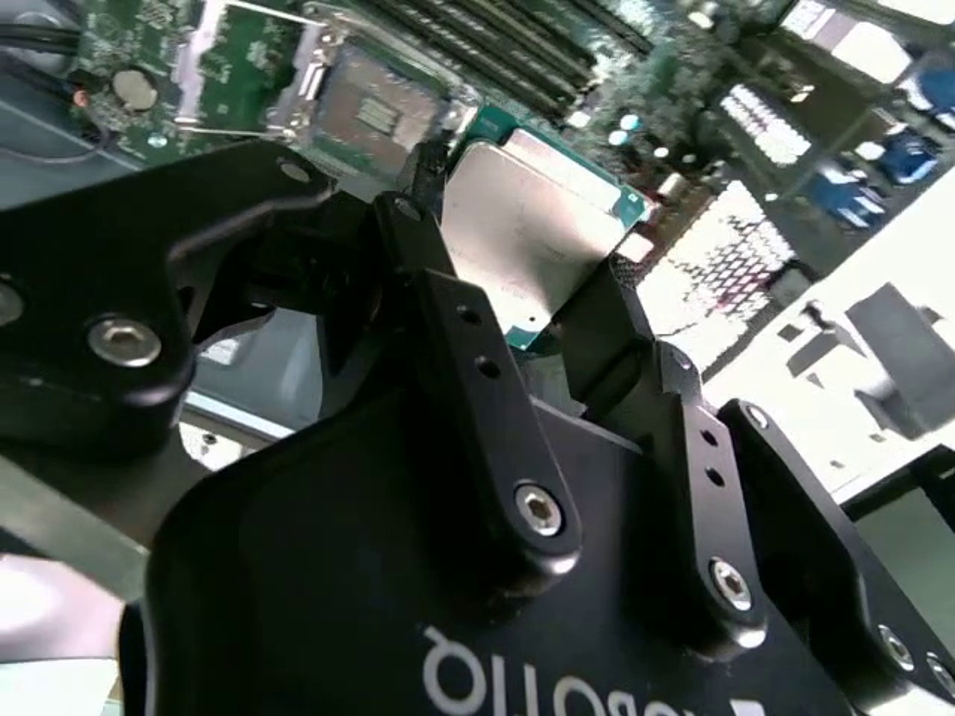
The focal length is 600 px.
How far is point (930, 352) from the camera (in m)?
0.296
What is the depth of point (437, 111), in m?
0.305
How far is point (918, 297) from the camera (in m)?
0.386
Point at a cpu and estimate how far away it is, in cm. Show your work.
Location: (525, 224)
Endpoints: (458, 164), (584, 276)
Size in the image = sqrt((584 - 458)^2 + (276 - 164)^2) = 169 px
Real size ≈ 4.5 cm
Distance = focal length * real size / size in the image = 600 * 4.5 / 169 = 16.0 cm
